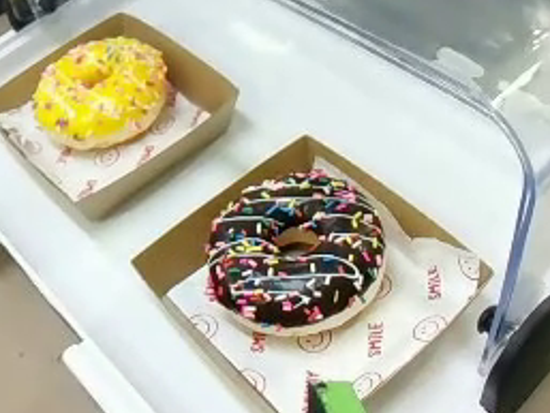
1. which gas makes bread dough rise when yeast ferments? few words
Carbon dioxide
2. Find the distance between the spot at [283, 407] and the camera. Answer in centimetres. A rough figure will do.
37
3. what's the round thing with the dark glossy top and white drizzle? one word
Donut
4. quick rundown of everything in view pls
Two sprinkled donuts, one with yellow icing and one with dark chocolate icing, each sit in an open brown cardboard tray lined with printed paper. The trays are on a white surface with a clear plastic cover around it. A bright green tip pokes in at the bottom edge.
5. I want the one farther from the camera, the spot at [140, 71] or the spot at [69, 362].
spot at [140, 71]
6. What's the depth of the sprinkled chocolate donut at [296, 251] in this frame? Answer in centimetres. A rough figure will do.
39
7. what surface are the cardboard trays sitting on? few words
A smooth white surface
